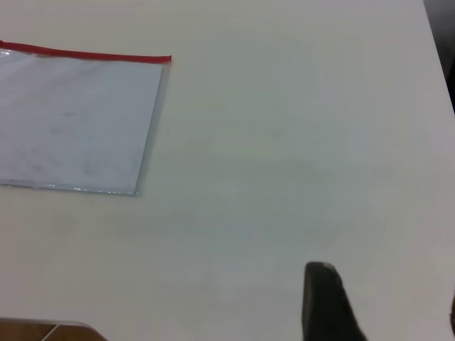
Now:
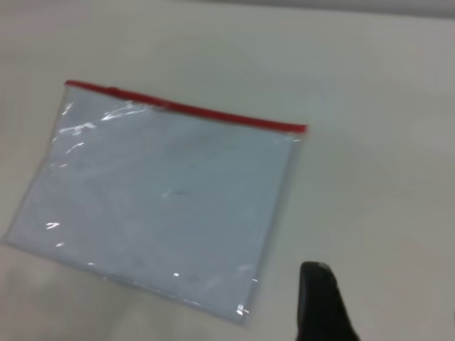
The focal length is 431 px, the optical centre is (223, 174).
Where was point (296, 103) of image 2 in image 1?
[159, 43]
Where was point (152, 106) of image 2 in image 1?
[35, 54]
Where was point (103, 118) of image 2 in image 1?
out of view
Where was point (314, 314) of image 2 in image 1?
on the gripper
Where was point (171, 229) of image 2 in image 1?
[64, 141]
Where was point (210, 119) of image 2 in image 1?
[90, 59]
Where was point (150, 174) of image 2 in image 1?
[39, 103]
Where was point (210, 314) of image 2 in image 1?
[106, 196]
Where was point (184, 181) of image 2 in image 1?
[72, 105]
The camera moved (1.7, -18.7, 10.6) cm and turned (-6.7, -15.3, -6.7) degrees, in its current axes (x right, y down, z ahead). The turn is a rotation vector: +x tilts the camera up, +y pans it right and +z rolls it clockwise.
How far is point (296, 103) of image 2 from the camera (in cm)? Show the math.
Same point in image 1: (159, 43)
Lens distortion: small
Without the rotation = (159, 43) rotated by (6.7, 15.3, 6.7) degrees = (294, -15)
Disparity in y = -15 − 103 = -118 px
Pixels from centre = -15 − 174 = -189 px
Depth = (focal length × move down − pixels from centre × move ahead) ÷ disparity = (431 × (-18.7) − (-189) × 10.6) ÷ (-118) = (-8059.7 − (-2003.4)) ÷ (-118) = -6056.3 ÷ (-118) = 51.3 cm
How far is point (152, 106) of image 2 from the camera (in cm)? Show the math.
Same point in image 1: (35, 54)
Lens distortion: small
Without the rotation = (35, 54) rotated by (6.7, 15.3, 6.7) degrees = (173, -6)
Disparity in y = -6 − 106 = -112 px
Pixels from centre = -6 − 174 = -180 px
Depth = (focal length × move down − pixels from centre × move ahead) ÷ disparity = (431 × (-18.7) − (-180) × 10.6) ÷ (-112) = (-8059.7 − (-1908)) ÷ (-112) = -6151.7 ÷ (-112) = 54.9 cm
